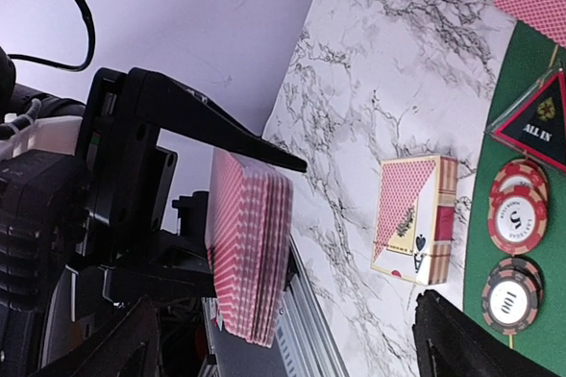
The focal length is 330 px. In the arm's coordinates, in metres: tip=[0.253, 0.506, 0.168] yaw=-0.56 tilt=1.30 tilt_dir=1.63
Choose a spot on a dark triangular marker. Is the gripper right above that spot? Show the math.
Dark triangular marker: at (534, 126)
Spot straight below the gripper: (287, 316)
Error right in the image ≈ 0.037 m
Error up in the image ≈ 0.084 m
Image right, in the arm's axes = (cos(yaw), sin(yaw)) = (cos(-0.56), sin(-0.56)) = (0.847, -0.531)
Image up, in the arm's axes = (-sin(yaw), cos(yaw)) = (0.531, 0.847)
Move = error right · image right + error up · image up = 0.037 · (0.847, -0.531) + 0.084 · (0.531, 0.847) = (0.076, 0.052) m
Goal = tip + move = (0.253, 0.506) + (0.076, 0.052) = (0.329, 0.558) m
Length of the move = √(0.076² + 0.052²) = 0.092 m
Lined up (within 0.02 m)? 0.092 ≥ 0.02, so no
